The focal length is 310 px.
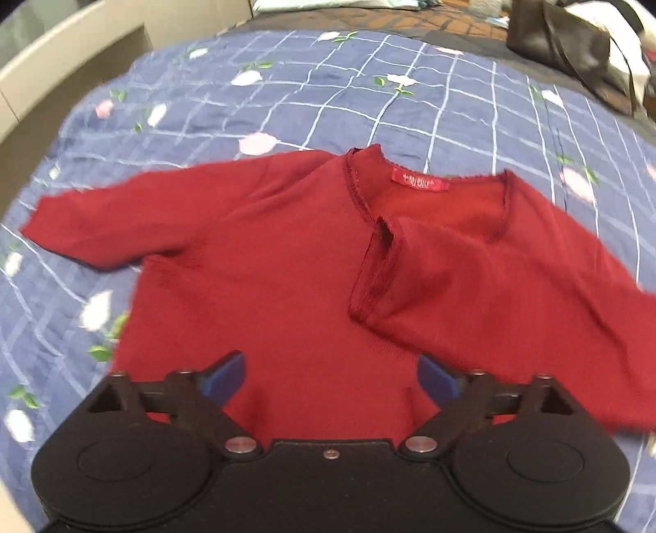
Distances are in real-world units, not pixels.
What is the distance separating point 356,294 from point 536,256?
157 millimetres

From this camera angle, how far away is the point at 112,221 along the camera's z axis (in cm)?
27.9

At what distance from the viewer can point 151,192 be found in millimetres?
294

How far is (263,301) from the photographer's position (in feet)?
0.721

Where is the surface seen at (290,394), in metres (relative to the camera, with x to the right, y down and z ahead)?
(-0.027, 0.072, 0.187)

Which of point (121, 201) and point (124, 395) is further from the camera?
point (121, 201)

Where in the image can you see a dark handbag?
[562,41]

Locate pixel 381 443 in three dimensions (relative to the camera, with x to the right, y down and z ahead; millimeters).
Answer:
(10, 33, 57)

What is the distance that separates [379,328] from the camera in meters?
0.203

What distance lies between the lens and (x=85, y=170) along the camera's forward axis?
374mm

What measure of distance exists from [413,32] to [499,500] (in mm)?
913

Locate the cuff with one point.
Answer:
[373,267]

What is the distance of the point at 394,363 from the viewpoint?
19.2 cm

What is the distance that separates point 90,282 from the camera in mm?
257

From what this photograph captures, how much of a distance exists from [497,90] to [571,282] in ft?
1.082

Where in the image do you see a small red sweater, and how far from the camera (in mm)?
(287, 267), 232 mm

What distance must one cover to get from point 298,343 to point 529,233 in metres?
0.212

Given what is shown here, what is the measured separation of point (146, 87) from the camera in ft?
1.477

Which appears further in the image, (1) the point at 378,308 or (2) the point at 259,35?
(2) the point at 259,35

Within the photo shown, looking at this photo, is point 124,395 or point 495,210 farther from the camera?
point 495,210
